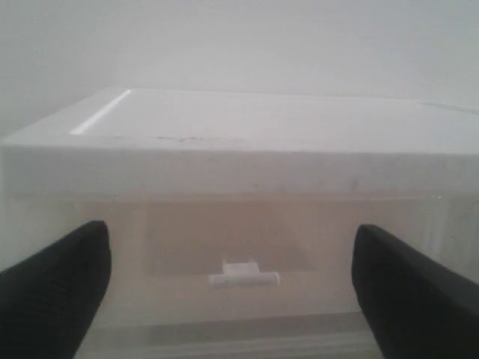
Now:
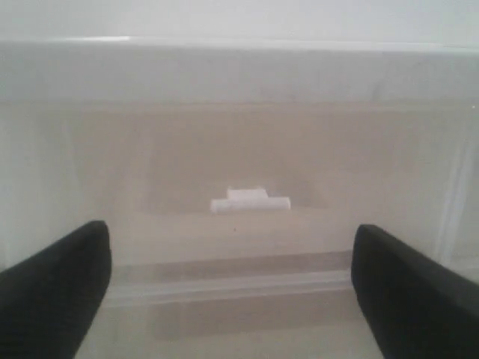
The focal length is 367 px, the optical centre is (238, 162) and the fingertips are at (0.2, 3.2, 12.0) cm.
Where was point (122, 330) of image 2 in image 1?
out of view
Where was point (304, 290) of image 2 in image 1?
[296, 352]
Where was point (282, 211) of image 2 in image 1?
[272, 283]
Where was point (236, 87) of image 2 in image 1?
[233, 182]
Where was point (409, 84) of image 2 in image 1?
[382, 179]
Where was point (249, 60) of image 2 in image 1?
[245, 160]
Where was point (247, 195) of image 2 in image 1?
[240, 270]
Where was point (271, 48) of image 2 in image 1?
[264, 151]
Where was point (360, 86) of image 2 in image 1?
[340, 180]
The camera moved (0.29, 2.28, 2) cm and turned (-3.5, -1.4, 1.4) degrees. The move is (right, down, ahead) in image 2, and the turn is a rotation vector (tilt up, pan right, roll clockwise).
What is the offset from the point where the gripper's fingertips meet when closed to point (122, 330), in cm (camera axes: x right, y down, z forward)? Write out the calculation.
In image 1: out of view, so can't triangulate
Depth by eye: about 16.5 cm
Right of the camera = (x - centre x) * depth / focal length = (122 - 238) * 16.5 / 367 = -5.2 cm
Down from the camera = (y - centre y) * depth / focal length = (330 - 162) * 16.5 / 367 = 7.6 cm
Offset = (right, down, depth) - fingertips = (-5.2, 7.6, 16.5) - (0.2, 3.2, 12.0) = (-5.4, 4.4, 4.5) cm
Between the fingers? no
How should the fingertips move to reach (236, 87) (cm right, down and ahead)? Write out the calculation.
In image 1: (233, 182)
Lens distortion: small
With the camera's turn undone = (233, 182) rotated by (3.5, 1.4, -1.4) degrees = (242, 160)
Parallax in y = 160 - 87 = 73 px
Pixels from centre = 160 - 162 = -2 px
Depth = (focal length * move down - pixels from centre * move ahead) / parallax = (367 * 2.28 - (-2) * 2) / 73 = (836.76 - (-4)) / 73 = 840.76 / 73 = 11.5 cm
Right of the camera = (x - centre x) * depth / focal length = (236 - 238) * 11.5 / 367 = -0.1 cm
Down from the camera = (y - centre y) * depth / focal length = (87 - 162) * 11.5 / 367 = -2.4 cm
Offset = (right, down, depth) - fingertips = (-0.1, -2.4, 11.5) - (0.2, 3.2, 12.0) = (-0.3, -5.6, -0.5) cm
Between the fingers? no
